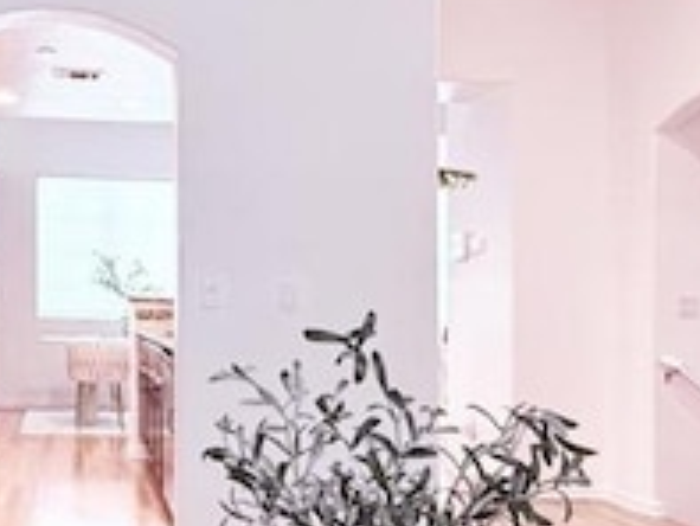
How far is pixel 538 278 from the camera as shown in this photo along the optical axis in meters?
5.92

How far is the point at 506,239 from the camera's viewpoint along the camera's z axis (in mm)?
5913

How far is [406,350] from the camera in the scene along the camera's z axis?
162 inches

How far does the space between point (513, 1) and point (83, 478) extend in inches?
140

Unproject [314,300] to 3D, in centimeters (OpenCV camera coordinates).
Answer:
(-15, 14, 404)

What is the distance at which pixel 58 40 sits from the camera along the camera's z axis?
19.8ft

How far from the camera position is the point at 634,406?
5.81m

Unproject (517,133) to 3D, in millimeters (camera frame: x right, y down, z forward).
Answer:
(852, -696, 5907)

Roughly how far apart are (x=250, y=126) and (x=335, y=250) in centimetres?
57

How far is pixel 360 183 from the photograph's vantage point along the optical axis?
4.10m

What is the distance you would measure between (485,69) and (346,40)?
6.43 feet

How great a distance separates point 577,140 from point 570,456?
4836mm

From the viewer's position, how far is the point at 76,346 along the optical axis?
8102 millimetres

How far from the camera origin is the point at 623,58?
233 inches

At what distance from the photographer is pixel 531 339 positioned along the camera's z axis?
5.90 meters

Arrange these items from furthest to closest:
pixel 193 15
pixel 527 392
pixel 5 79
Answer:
1. pixel 5 79
2. pixel 527 392
3. pixel 193 15

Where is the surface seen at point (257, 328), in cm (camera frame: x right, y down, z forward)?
(-36, 24, 398)

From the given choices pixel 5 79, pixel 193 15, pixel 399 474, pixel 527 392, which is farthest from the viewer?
pixel 5 79

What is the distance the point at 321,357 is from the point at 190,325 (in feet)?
1.69

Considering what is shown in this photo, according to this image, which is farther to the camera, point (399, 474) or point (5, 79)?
point (5, 79)

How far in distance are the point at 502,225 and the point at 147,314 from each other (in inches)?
120

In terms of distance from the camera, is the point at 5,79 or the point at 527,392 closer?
the point at 527,392
